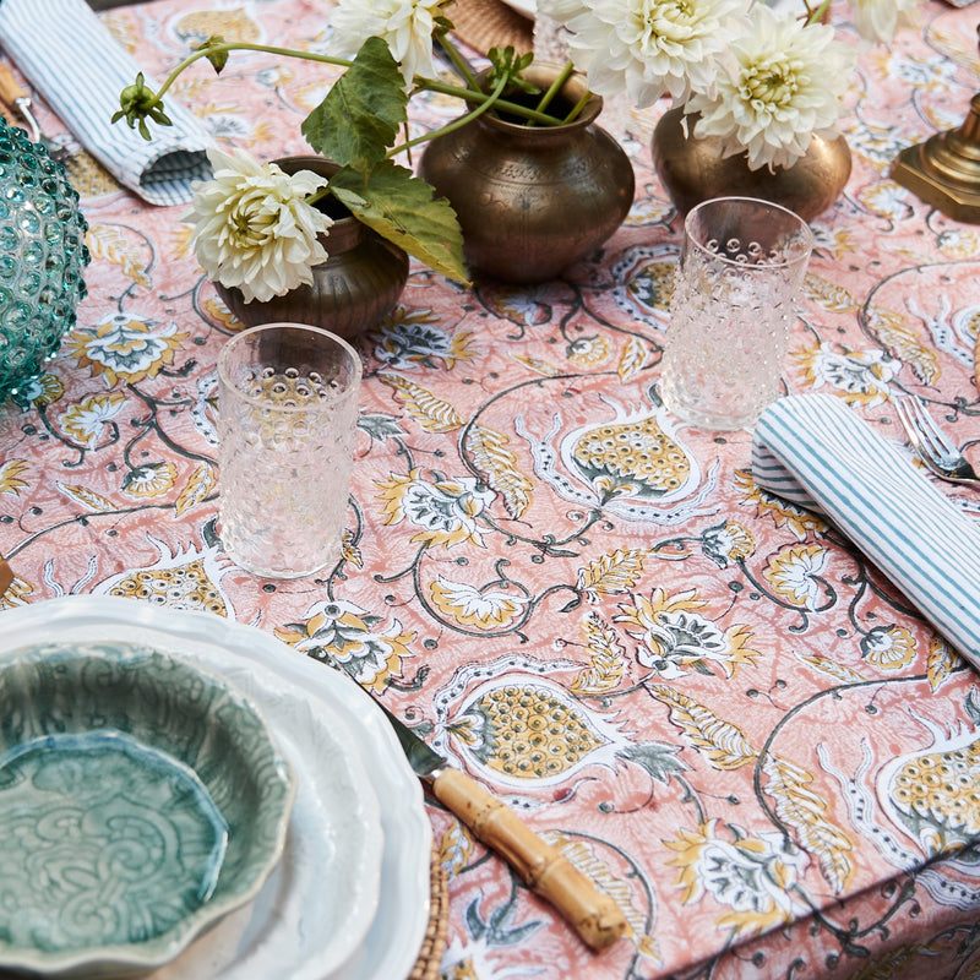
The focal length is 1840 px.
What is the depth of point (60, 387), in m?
1.00
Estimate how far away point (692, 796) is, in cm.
81.6
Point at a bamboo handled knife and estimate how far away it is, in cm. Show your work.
Position in the image: (515, 844)
Edges: (375, 702), (618, 937)
Span in the image = sqrt((618 - 375)**2 + (937 - 702)**2) = 338 px
Actual span ~ 14.2 cm
Distance = focal length * actual span / span in the image = 1840 * 14.2 / 338 = 77.3 cm
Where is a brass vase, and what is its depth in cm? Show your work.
Position in the image: (532, 185)
Edges: (456, 210), (627, 158)
Span in the image = sqrt((627 - 456)**2 + (210 - 158)**2) = 179 px
Actual span ~ 10.2 cm
Distance = focal length * actual span / span in the image = 1840 * 10.2 / 179 = 104.8 cm
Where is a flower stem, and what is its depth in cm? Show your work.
Position in the image: (347, 64)
Edges: (189, 56), (560, 119)
Span in the image = sqrt((560 - 189)**2 + (119 - 56)**2) = 376 px
Actual span ~ 20.9 cm
Distance = focal length * actual span / span in the image = 1840 * 20.9 / 376 = 102.3 cm
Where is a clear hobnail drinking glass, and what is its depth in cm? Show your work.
Position in the image: (284, 446)
Edges: (279, 576), (292, 324)
Span in the image = sqrt((292 - 279)**2 + (576 - 324)**2) = 252 px
Actual span ~ 12.2 cm
Distance = focal length * actual span / span in the image = 1840 * 12.2 / 252 = 89.1 cm
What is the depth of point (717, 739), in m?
0.84
